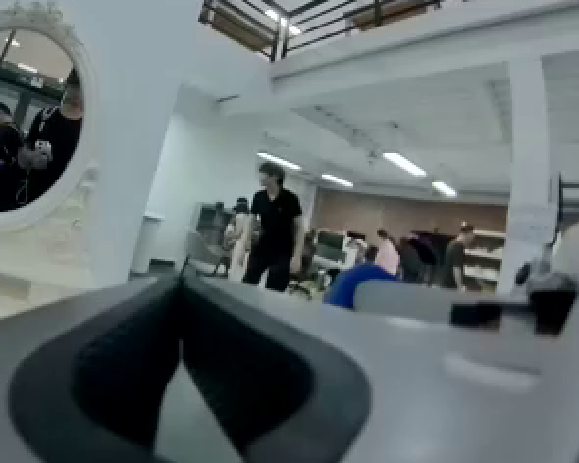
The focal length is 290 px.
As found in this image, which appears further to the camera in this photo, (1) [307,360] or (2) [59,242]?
(2) [59,242]

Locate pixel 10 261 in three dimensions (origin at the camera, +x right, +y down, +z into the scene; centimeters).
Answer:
(-82.0, 16.5, 68.2)

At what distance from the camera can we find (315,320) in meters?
0.091

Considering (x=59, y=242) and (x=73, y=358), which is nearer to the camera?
(x=73, y=358)

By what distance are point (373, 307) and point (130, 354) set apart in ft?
0.487

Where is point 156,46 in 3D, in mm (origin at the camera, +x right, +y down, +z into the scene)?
(-465, -684, 880)

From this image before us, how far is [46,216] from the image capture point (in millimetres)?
730

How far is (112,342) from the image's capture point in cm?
7.2

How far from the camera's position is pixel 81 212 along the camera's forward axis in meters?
0.818

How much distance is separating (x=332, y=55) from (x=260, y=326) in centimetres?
324.5

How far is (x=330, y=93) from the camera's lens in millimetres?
3009

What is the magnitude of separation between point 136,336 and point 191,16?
1.298 metres

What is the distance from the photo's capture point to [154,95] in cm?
92.8

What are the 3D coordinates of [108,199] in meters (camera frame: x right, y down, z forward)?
(-0.601, -0.082, 0.892)

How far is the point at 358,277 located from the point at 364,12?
11.686 ft

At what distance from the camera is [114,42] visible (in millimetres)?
758

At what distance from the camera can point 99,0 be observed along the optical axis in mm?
667

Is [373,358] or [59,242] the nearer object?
[373,358]

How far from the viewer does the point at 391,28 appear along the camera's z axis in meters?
2.351

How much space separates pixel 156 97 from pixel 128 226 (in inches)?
19.68

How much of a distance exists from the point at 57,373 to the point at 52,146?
1017mm
